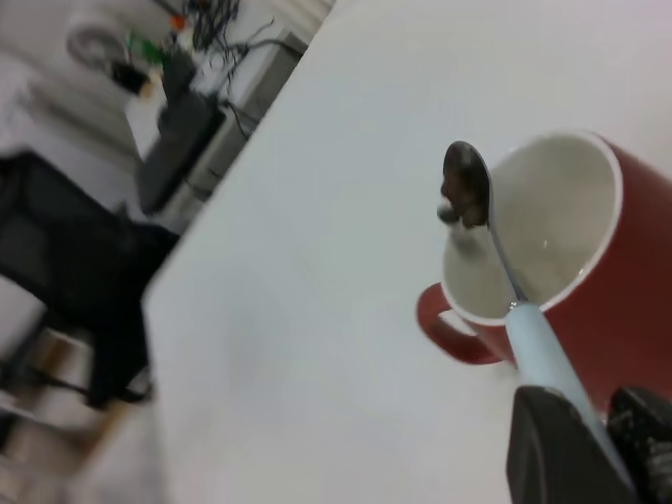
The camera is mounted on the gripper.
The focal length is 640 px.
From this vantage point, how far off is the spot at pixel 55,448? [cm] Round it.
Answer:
236 centimeters
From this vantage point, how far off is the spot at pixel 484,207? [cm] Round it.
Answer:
21 centimeters
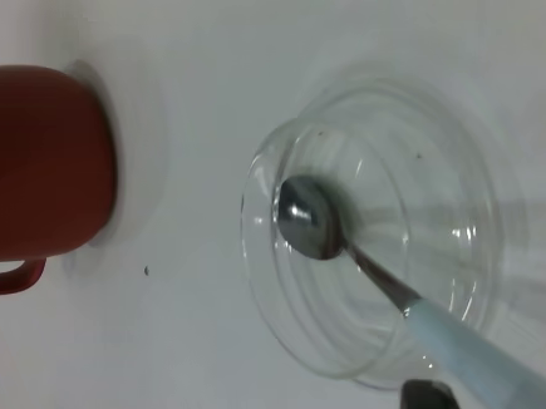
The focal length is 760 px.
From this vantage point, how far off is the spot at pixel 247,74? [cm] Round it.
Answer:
27 centimeters
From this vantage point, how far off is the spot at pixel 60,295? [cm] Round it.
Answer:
45 centimeters
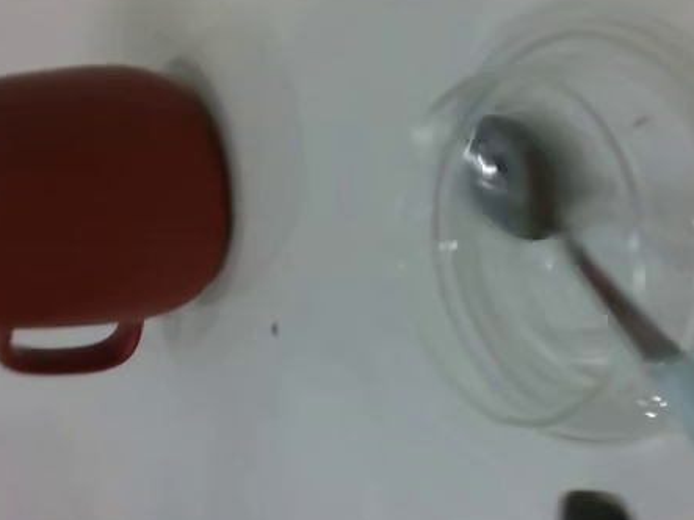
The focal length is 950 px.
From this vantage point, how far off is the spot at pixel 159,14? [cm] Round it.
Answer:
38 centimeters
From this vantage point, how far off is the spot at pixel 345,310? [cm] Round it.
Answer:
30 centimeters
